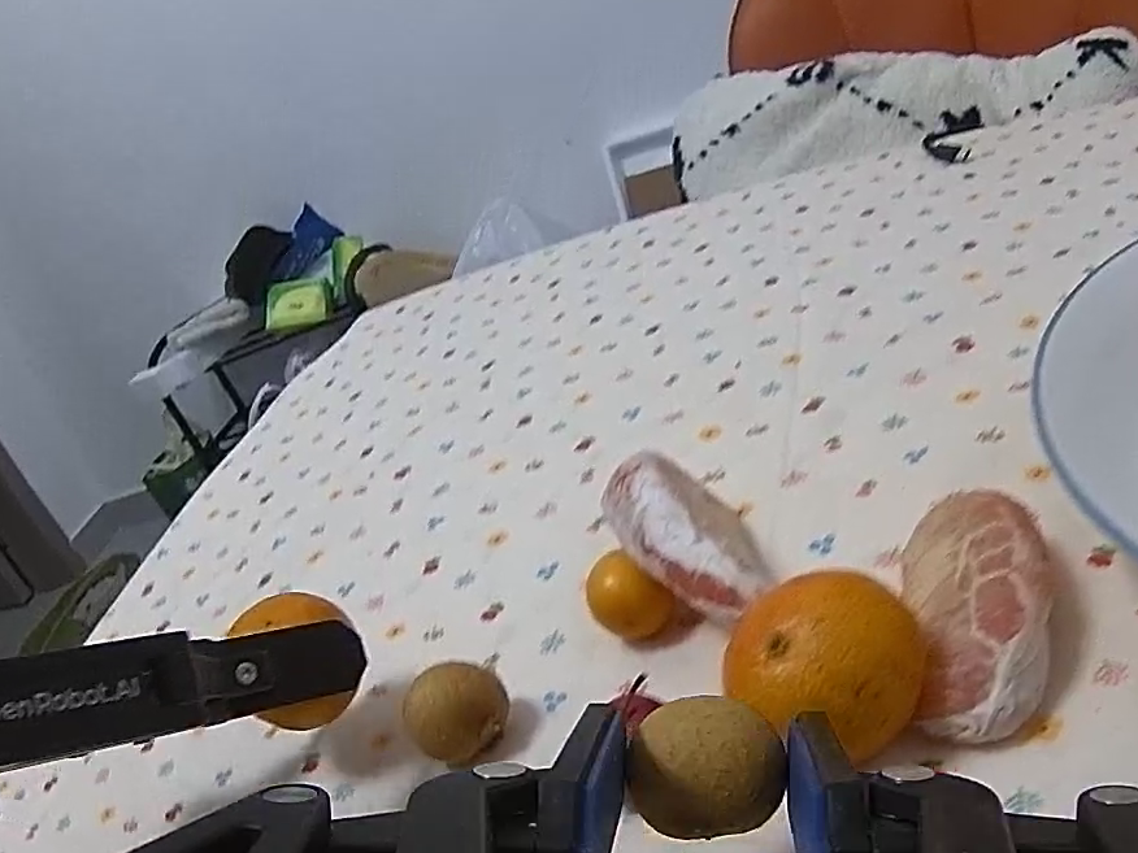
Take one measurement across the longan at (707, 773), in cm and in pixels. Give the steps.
Real size ≈ 2.0 cm
Edge pixels: (707, 696), (707, 839)
Size in the image = 839 - 696 = 143 px
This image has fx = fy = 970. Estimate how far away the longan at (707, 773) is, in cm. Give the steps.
Depth = focal length × real size / size in the image = 970 × 2.0 / 143 = 13.6 cm
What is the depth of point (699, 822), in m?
0.126
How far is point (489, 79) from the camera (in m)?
1.680
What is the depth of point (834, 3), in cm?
89.4
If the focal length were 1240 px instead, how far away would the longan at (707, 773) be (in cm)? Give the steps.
Depth = focal length × real size / size in the image = 1240 × 2.0 / 143 = 17.3 cm
